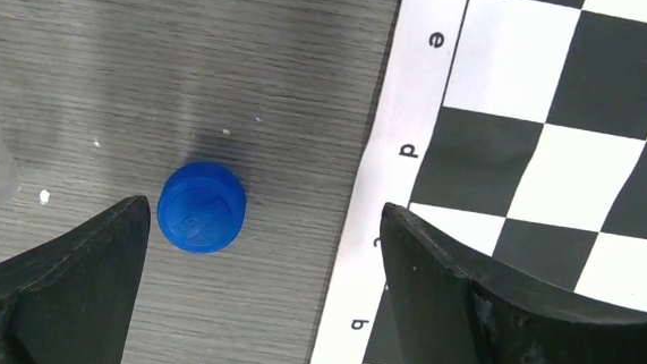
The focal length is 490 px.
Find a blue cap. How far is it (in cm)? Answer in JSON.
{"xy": [203, 192], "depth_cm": 16.2}
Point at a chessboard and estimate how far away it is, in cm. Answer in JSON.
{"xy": [560, 137], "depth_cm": 16.8}
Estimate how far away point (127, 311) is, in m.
0.133
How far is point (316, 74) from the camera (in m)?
0.161
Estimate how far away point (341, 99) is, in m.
0.164
